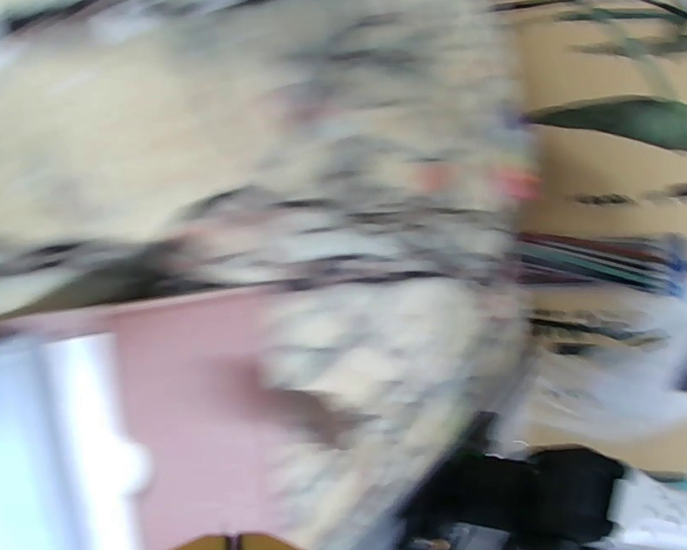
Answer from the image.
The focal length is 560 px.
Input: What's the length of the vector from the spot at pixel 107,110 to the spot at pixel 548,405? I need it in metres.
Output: Straight line: 0.712 m.
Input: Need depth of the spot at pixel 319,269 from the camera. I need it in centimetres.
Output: I'd estimate 26.7 cm.
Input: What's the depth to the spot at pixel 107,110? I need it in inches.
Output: Depth: 6.4 in.
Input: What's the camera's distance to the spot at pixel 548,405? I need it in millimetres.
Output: Its depth is about 726 mm.
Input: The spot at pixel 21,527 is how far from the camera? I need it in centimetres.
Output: 13.0 cm from the camera.
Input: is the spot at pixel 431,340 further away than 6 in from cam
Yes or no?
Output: yes
